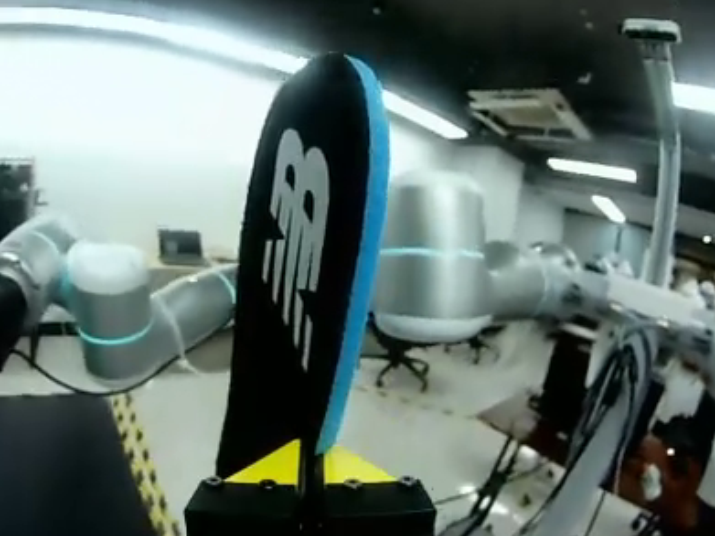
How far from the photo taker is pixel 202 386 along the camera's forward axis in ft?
7.65

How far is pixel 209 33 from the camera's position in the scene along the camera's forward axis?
235.1 cm

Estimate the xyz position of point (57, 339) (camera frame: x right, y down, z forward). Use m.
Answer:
(-2.376, 0.534, 2.358)

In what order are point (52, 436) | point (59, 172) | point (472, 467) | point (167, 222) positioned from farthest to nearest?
point (167, 222) → point (59, 172) → point (472, 467) → point (52, 436)

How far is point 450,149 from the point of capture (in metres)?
4.59

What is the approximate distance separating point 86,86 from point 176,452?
8.635 feet

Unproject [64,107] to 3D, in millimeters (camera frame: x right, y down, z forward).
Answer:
(-2095, -1254, 2056)

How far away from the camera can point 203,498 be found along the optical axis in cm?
7.4

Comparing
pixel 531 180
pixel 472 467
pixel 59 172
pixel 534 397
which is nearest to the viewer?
pixel 534 397

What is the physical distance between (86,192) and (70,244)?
2.60m

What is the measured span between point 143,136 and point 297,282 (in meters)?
3.06

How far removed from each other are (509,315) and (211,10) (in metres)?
3.06

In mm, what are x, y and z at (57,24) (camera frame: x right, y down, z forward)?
(-2193, -1958, 1830)

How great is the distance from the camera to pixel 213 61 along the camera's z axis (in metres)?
2.76

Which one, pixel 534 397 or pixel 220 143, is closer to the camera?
pixel 534 397

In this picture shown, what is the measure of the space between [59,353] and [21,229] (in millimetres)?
2652

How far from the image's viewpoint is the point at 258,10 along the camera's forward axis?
2567mm

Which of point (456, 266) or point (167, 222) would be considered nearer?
point (456, 266)

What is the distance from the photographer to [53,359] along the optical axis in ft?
6.82

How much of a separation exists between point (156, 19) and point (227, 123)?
1.12 metres

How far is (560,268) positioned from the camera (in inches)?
22.54

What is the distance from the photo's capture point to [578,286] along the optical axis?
0.59 m

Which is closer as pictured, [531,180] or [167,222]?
[167,222]
